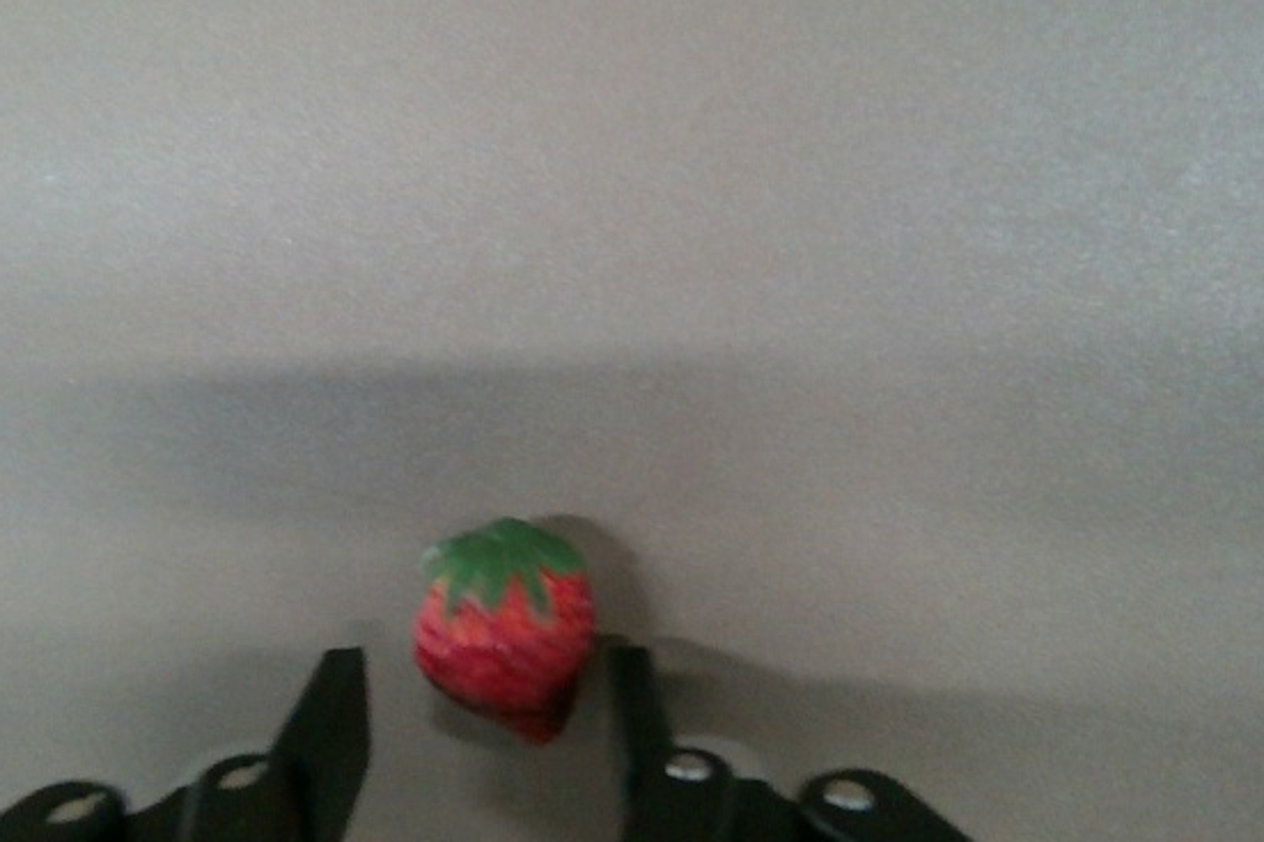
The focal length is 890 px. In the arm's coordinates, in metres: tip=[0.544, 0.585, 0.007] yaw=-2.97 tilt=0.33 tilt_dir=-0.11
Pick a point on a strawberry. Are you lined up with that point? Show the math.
Strawberry: pixel (505, 627)
Spot straight below the gripper: (486, 691)
Error right in the image ≈ 0.010 m
Error up in the image ≈ 0.019 m
Image right, in the arm's axes = (cos(yaw), sin(yaw)) = (cos(-2.97), sin(-2.97)) = (-0.985, -0.171)
Image up, in the arm's axes = (-sin(yaw), cos(yaw)) = (0.171, -0.985)
Move = error right * image right + error up * image up = 0.010 * (-0.985, -0.171) + 0.019 * (0.171, -0.985) = (-0.007, -0.020) m
Goal = tip + move = (0.544, 0.585) + (-0.007, -0.020) = (0.537, 0.565) m
Length of the move = sqrt((-0.007)^2 + (-0.020)^2) = 0.021 m
Lined up (within 0.02 m)? 0.021 >= 0.02, so no
